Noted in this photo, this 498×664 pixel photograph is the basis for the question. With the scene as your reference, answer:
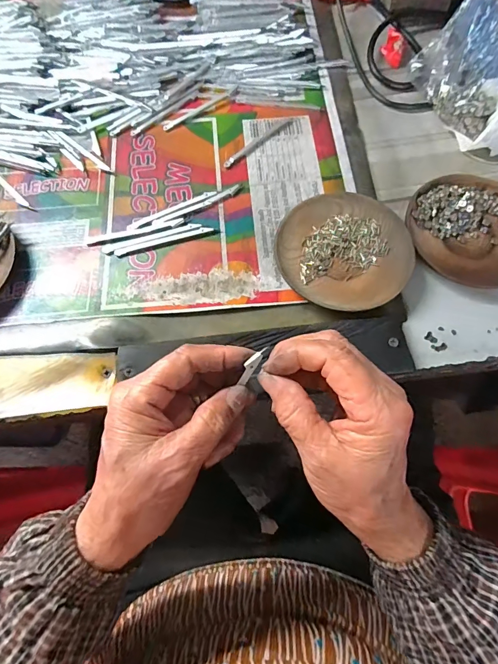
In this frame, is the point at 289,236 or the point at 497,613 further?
the point at 289,236

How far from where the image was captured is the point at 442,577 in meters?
0.220

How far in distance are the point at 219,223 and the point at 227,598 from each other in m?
0.322

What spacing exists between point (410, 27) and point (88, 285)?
1.580ft

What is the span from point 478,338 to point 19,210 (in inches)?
16.66

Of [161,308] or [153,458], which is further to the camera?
[161,308]

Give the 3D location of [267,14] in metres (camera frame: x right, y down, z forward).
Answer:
(0.021, -0.350, 0.408)

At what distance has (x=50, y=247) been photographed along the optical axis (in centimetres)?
34.4

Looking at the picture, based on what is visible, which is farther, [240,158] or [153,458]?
[240,158]

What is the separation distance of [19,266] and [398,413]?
1.068ft

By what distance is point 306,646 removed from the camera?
26.2 centimetres

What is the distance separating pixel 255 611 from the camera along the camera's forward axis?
304 mm

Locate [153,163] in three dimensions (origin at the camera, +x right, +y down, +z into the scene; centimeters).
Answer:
(-9.7, -17.1, 37.8)

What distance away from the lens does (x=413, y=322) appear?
1.047 feet

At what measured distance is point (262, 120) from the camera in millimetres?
396

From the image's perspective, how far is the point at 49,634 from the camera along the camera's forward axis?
0.648 feet

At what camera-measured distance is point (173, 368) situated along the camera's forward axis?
21.6 cm

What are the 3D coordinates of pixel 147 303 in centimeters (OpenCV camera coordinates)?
(-8.6, -2.5, 32.0)

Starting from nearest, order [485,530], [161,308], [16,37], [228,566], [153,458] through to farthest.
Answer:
[153,458] < [161,308] < [228,566] < [16,37] < [485,530]

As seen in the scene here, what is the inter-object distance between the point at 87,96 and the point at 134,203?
0.143 m

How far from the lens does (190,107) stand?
0.402 meters

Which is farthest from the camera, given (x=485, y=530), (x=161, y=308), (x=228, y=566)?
(x=485, y=530)

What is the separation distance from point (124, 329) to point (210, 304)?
73 mm
